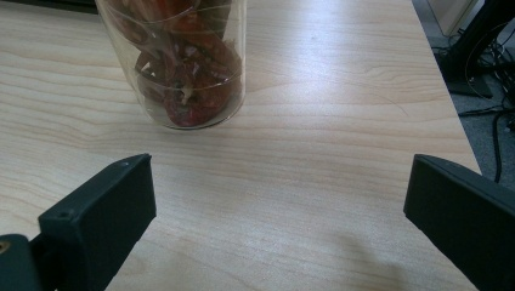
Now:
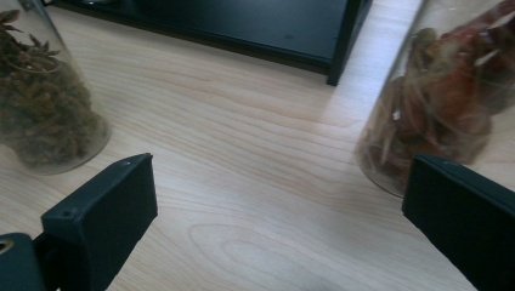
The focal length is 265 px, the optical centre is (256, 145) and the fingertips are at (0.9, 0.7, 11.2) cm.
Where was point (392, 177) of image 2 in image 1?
[165, 108]
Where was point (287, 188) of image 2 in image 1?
[44, 137]
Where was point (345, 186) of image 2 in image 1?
[116, 125]
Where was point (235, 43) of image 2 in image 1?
out of view
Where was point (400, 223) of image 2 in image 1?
[165, 155]
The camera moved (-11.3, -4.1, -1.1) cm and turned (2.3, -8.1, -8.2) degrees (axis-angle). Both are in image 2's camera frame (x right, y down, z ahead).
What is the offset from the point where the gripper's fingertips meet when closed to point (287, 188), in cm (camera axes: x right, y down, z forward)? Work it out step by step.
Match in image 1: (44, 137)
Lens distortion: small
With the camera's turn undone = (44, 137) rotated by (-2.3, 8.1, 8.2) degrees = (102, 123)
Shift in x = 102 - 287 = -185 px
Pixels from centre = 102 - 256 = -154 px
Depth = (focal length × move right - pixels from centre × move ahead) / shift = (265 × (-11.3) - (-154) × (-1.1)) / (-185) = (-2994.5 - 169.4) / (-185) = -3163.9 / (-185) = 17.1 cm
Right of the camera = (x - centre x) × depth / focal length = (287 - 256) × 17.1 / 265 = 2.0 cm
Down from the camera = (y - centre y) × depth / focal length = (188 - 145) × 17.1 / 265 = 2.8 cm
Offset = (right, down, depth) - fingertips = (2.0, 2.8, 17.1) - (0.9, 0.7, 11.2) = (1.1, 2.1, 5.9) cm
Between the fingers? no
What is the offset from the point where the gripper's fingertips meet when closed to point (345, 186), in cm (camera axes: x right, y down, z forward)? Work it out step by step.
Match in image 1: (116, 125)
Lens distortion: small
With the camera's turn undone = (116, 125) rotated by (-2.3, 8.1, 8.2) degrees = (164, 121)
Shift in x = 164 - 345 = -181 px
Pixels from centre = 164 - 256 = -92 px
Depth = (focal length × move right - pixels from centre × move ahead) / shift = (265 × (-11.3) - (-92) × (-1.1)) / (-181) = (-2994.5 - 101.2) / (-181) = -3095.7 / (-181) = 17.1 cm
Right of the camera = (x - centre x) × depth / focal length = (345 - 256) × 17.1 / 265 = 5.7 cm
Down from the camera = (y - centre y) × depth / focal length = (186 - 145) × 17.1 / 265 = 2.6 cm
Offset = (right, down, depth) - fingertips = (5.7, 2.6, 17.1) - (0.9, 0.7, 11.2) = (4.8, 1.9, 5.9) cm
Between the fingers? no
